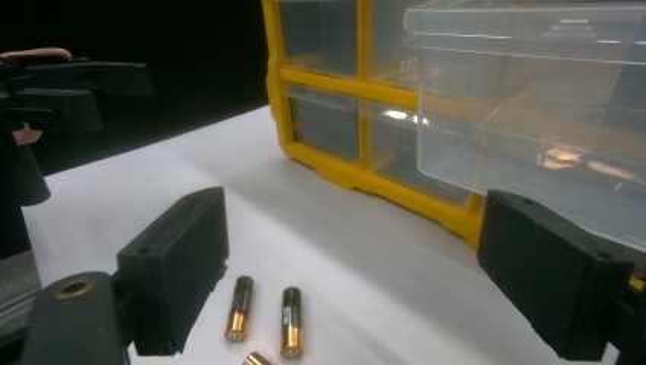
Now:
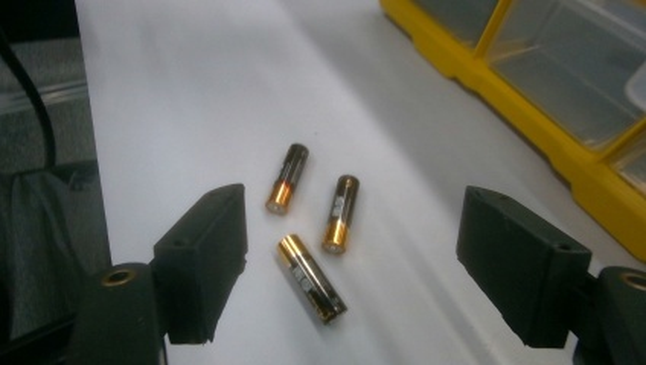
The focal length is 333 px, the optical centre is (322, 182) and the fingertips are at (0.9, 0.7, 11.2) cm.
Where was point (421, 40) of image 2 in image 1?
[322, 169]
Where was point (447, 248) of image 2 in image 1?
[389, 320]
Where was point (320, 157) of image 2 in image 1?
[264, 281]
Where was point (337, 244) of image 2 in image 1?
[293, 346]
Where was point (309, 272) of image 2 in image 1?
out of view
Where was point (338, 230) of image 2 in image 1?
[292, 334]
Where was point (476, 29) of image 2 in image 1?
[355, 151]
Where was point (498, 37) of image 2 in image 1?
[372, 151]
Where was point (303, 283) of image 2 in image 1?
out of view
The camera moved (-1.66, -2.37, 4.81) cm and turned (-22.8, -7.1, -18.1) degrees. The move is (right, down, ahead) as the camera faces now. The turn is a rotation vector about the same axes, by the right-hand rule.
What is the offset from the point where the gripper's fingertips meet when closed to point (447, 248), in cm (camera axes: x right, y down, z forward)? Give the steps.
Same point in image 1: (389, 320)
Lens distortion: small
Without the rotation = (389, 320) rotated by (22.8, 7.1, 18.1) degrees = (401, 203)
Disparity in x = 401 - 447 = -46 px
Pixels from centre = 401 - 322 = 79 px
Depth = (focal length * move right - pixels from centre * move ahead) / disparity = (333 * (-1.66) - 79 * 4.81) / (-46) = (-552.78 - 379.99) / (-46) = -932.77 / (-46) = 20.3 cm
Right of the camera = (x - centre x) * depth / focal length = (447 - 322) * 20.3 / 333 = 7.6 cm
Down from the camera = (y - centre y) * depth / focal length = (248 - 182) * 20.3 / 333 = 4.0 cm
Offset = (right, down, depth) - fingertips = (7.6, 4.0, 20.3) - (0.9, 0.7, 11.2) = (6.7, 3.3, 9.1) cm
Between the fingers? no
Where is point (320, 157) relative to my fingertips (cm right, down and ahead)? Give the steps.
Same point in image 1: (264, 281)
Lens distortion: small
Without the rotation = (264, 281) rotated by (22.8, 7.1, 18.1) degrees = (301, 132)
Disparity in y = 132 - 157 = -25 px
Pixels from centre = 132 - 182 = -50 px
Depth = (focal length * move down - pixels from centre * move ahead) / disparity = (333 * (-2.37) - (-50) * 4.81) / (-25) = (-789.21 - (-240.5)) / (-25) = -548.71 / (-25) = 21.9 cm
Right of the camera = (x - centre x) * depth / focal length = (320 - 322) * 21.9 / 333 = -0.1 cm
Down from the camera = (y - centre y) * depth / focal length = (157 - 182) * 21.9 / 333 = -1.6 cm
Offset = (right, down, depth) - fingertips = (-0.1, -1.6, 21.9) - (0.9, 0.7, 11.2) = (-1.0, -2.3, 10.7) cm
Between the fingers? no
